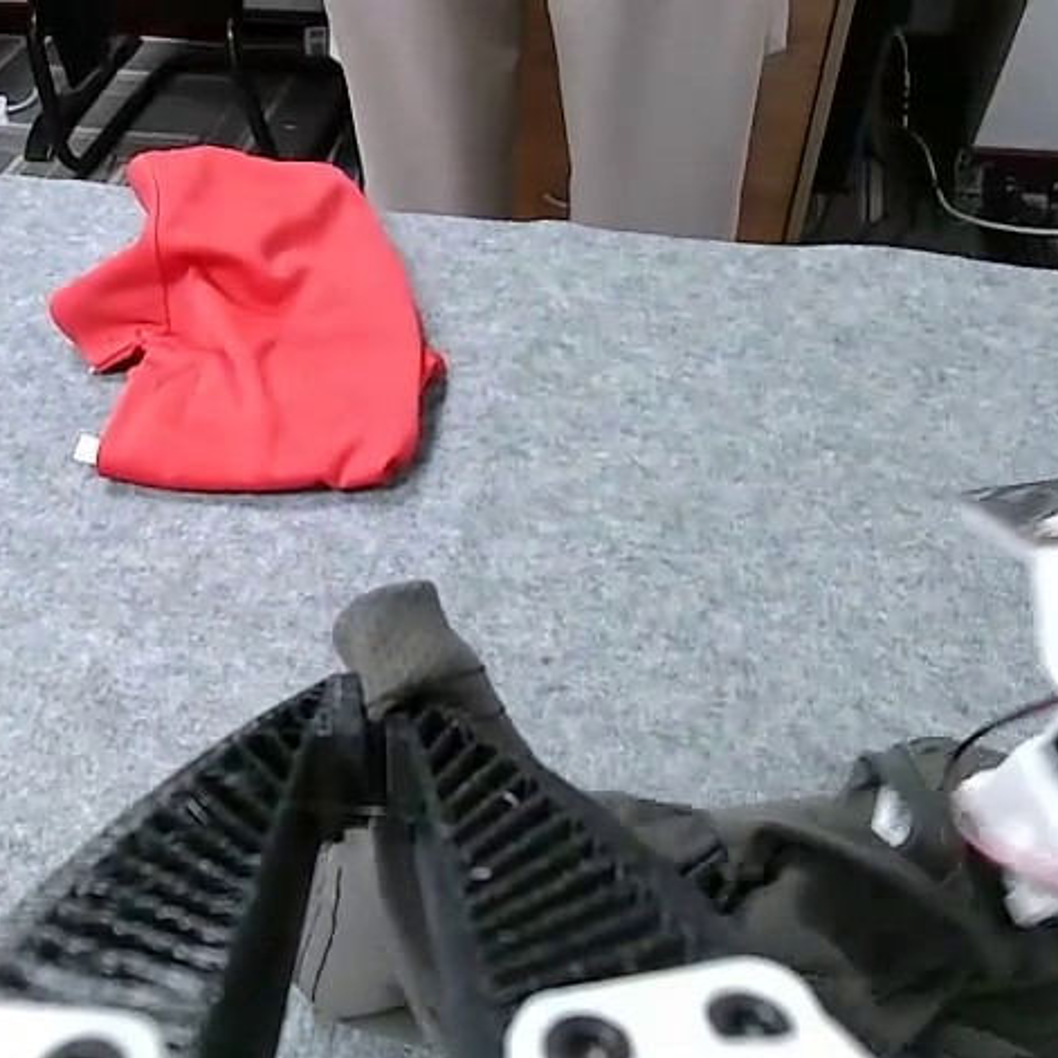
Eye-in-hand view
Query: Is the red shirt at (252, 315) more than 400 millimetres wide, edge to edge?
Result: No.
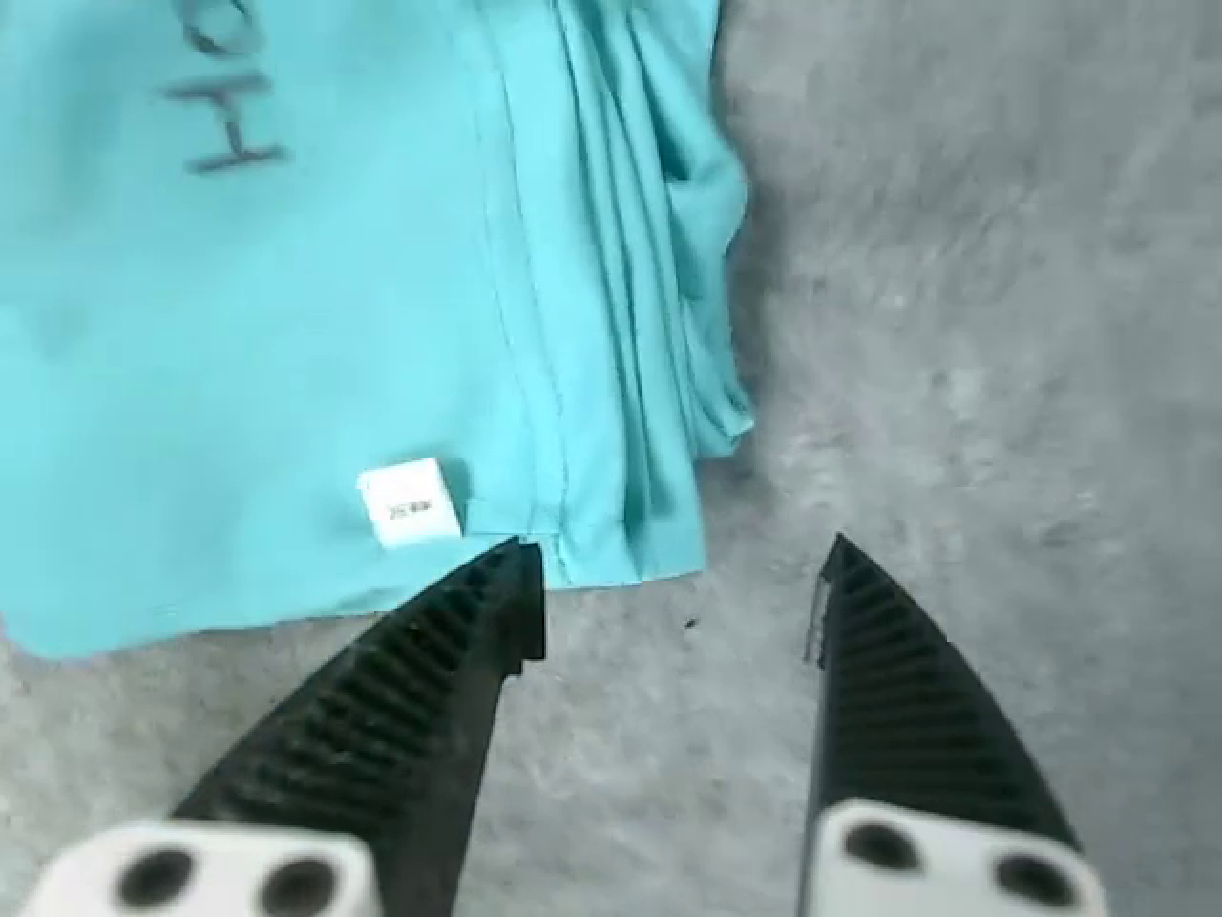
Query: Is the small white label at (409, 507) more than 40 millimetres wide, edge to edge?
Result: No.
